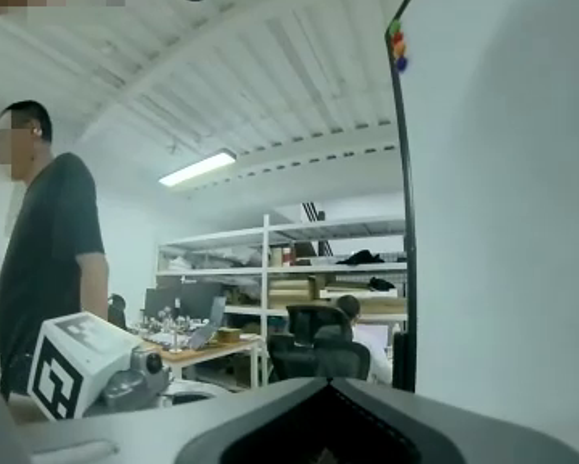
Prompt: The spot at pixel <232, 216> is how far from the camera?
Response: About 154.1in.

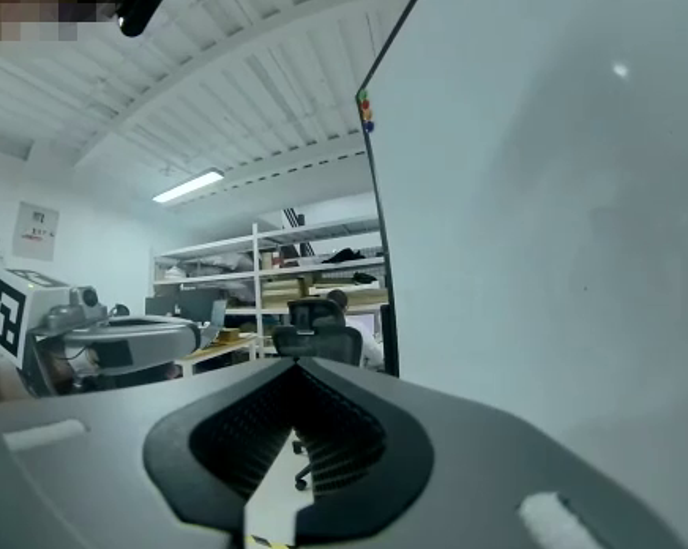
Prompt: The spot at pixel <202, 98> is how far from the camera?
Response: About 58.7in.

